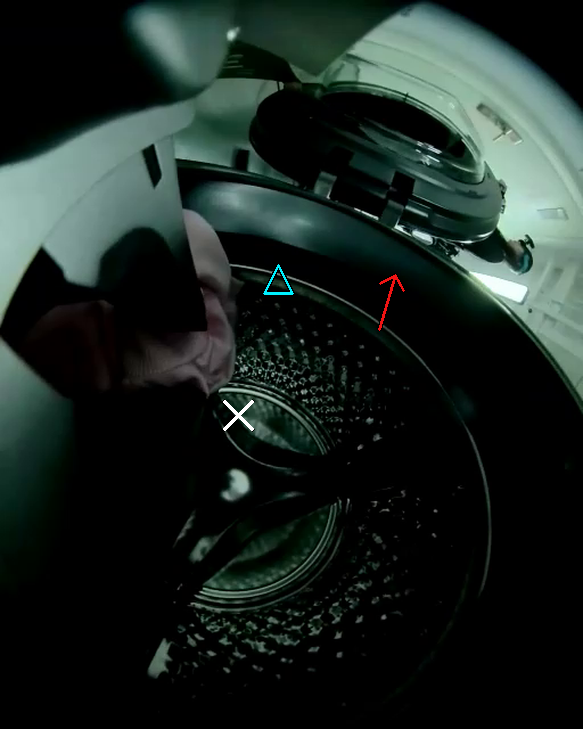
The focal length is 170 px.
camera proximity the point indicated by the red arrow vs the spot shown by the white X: The point indicated by the red arrow
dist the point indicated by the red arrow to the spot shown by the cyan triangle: 12.1 cm
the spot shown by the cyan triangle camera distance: 18.1 cm
